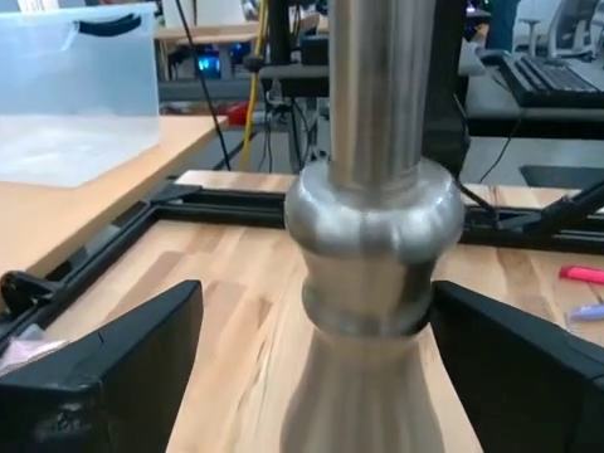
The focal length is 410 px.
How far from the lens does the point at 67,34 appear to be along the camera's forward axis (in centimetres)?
56.1

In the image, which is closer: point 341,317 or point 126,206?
point 341,317

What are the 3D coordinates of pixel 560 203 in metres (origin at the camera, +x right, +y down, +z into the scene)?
(0.292, -0.026, 0.473)

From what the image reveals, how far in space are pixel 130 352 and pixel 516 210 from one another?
0.57 m

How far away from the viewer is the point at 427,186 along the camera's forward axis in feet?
0.26

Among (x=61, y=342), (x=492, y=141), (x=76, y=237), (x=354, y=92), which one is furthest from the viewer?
(x=492, y=141)

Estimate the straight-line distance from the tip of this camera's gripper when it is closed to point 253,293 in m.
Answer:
0.34

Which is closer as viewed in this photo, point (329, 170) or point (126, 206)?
point (329, 170)

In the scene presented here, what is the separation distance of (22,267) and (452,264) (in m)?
0.51

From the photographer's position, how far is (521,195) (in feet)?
2.03

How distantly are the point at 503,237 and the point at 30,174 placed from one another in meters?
0.74

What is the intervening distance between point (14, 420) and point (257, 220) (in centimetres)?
52.7

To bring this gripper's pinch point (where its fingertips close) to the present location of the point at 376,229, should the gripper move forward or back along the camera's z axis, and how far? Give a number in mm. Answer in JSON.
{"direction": "back", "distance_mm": 35}

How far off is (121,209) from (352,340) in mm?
619

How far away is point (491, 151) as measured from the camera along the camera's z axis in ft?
2.80

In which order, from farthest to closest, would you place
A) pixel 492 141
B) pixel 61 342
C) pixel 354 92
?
pixel 492 141, pixel 61 342, pixel 354 92

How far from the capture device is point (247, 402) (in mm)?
325

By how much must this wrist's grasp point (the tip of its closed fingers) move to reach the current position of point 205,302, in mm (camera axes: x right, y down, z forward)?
(-108, 61, 323)

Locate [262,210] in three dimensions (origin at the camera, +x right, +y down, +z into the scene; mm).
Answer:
(-57, -22, 576)

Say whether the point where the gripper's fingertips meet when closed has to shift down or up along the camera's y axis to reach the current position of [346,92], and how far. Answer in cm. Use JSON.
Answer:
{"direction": "up", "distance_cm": 4.3}

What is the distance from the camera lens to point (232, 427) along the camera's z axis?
1.008 ft

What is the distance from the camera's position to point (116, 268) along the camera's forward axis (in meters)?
0.49

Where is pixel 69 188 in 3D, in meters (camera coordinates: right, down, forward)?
(-0.394, -0.065, 0.670)

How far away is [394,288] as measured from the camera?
8.1 centimetres

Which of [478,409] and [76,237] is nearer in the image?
[478,409]

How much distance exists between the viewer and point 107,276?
0.48 m

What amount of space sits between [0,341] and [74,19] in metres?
0.45
